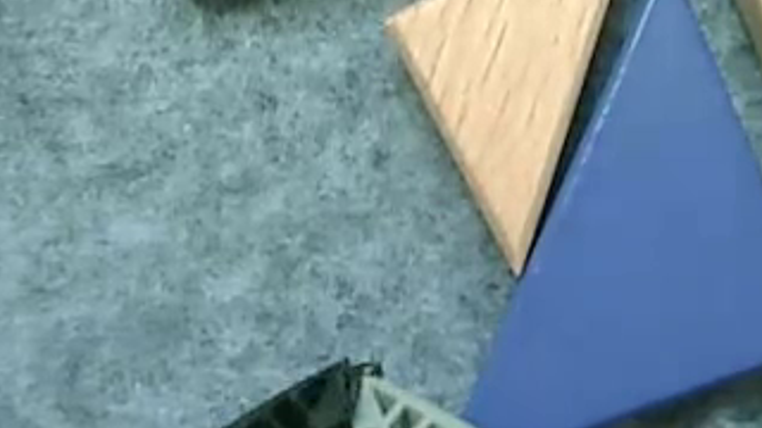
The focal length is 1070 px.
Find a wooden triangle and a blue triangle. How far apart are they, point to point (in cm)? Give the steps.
Wooden triangle: pixel (496, 46), depth ≈ 12.4 cm
Blue triangle: pixel (660, 291), depth ≈ 12.0 cm
Difference in the image plane ≈ 3.3 cm
Depth difference = 12.4 − 12.0 = 0.4 cm
Straight-line distance = √(difference in the image plane² + depth difference²) = √(3.3² + 0.4²) = 3.3 cm
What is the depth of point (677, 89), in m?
0.122
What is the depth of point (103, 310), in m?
0.137
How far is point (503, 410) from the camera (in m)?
0.121
